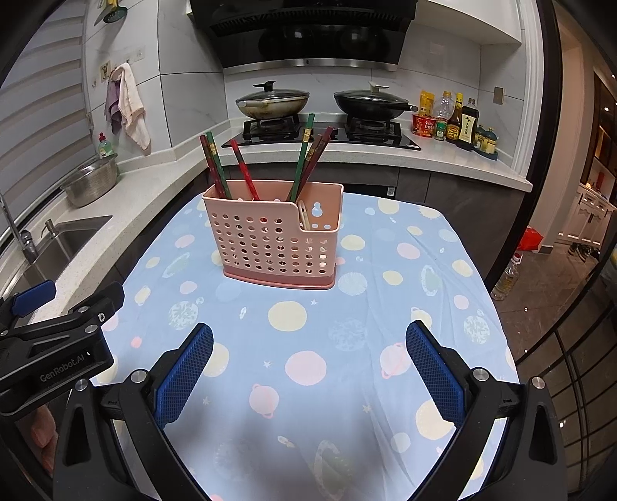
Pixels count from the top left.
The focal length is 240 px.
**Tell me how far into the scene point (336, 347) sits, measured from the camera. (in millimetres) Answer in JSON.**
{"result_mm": 288}

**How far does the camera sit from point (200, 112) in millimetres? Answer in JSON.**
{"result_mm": 849}

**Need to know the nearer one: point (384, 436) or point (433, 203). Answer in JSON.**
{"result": "point (384, 436)"}

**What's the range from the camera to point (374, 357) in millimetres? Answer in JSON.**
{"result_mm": 275}

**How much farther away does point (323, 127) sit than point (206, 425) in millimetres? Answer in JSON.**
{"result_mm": 799}

